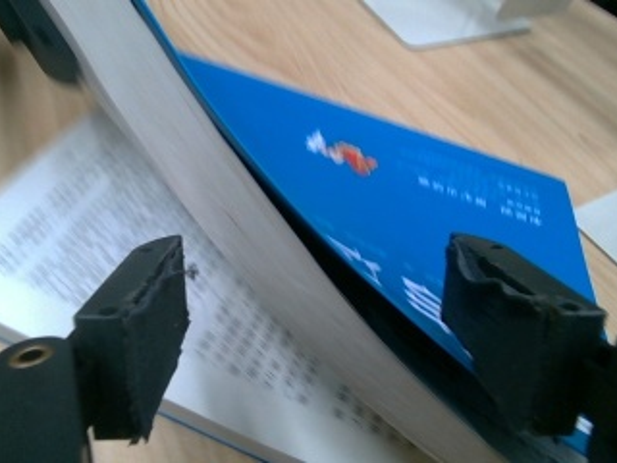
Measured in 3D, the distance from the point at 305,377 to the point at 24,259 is 5.0 in.
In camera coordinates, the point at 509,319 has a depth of 3.0 in.
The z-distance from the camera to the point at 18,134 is 8.5 in.
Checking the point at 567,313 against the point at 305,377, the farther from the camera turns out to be the point at 305,377.
